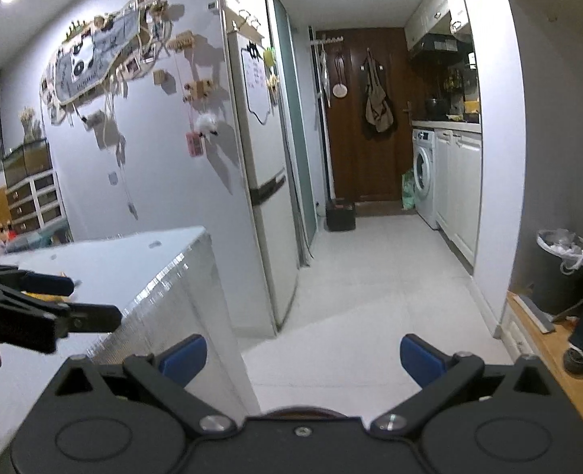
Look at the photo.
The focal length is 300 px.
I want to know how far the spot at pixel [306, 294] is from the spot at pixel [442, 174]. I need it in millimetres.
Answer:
Estimated: 1329 millimetres.
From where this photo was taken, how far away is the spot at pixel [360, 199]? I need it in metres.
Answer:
3.19 metres from the camera.
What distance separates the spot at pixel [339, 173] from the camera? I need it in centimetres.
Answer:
That's 313 centimetres.
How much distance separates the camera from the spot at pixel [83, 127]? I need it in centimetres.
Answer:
It's roughly 117 centimetres from the lens.
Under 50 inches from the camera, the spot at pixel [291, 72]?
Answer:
no
